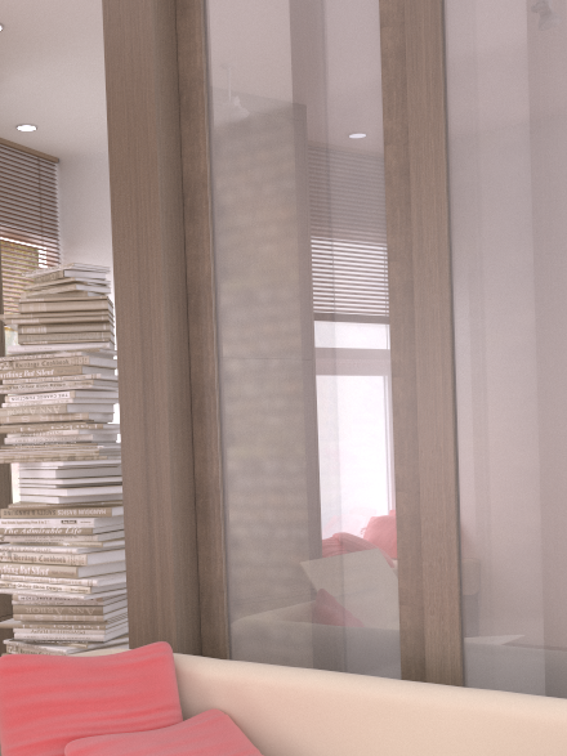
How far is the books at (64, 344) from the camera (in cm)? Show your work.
Edge pixels: (18, 343), (113, 346)
True span ≈ 38.7 cm
Span in pixels = √((113 - 18)² + (346 - 343)²) = 95 px
Focal length ≈ 1140 px
Distance from the camera = focal length · true span / span in pixels = 1140 · 38.7 / 95 = 464.4 cm
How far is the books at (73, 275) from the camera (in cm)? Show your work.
Edge pixels: (27, 275), (109, 274)
True span ≈ 33.3 cm
Span in pixels = √((109 - 27)² + (275 - 274)²) = 82 px
Distance from the camera = focal length · true span / span in pixels = 1140 · 33.3 / 82 = 463.0 cm
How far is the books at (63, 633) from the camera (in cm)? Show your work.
Edge pixels: (14, 636), (127, 633)
True span ≈ 46.4 cm
Span in pixels = √((127 - 14)² + (636 - 633)²) = 113 px
Distance from the camera = focal length · true span / span in pixels = 1140 · 46.4 / 113 = 468.1 cm
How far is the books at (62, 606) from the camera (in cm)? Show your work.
Edge pixels: (12, 612), (126, 607)
True span ≈ 46.1 cm
Span in pixels = √((126 - 12)² + (612 - 607)²) = 114 px
Distance from the camera = focal length · true span / span in pixels = 1140 · 46.1 / 114 = 461.0 cm
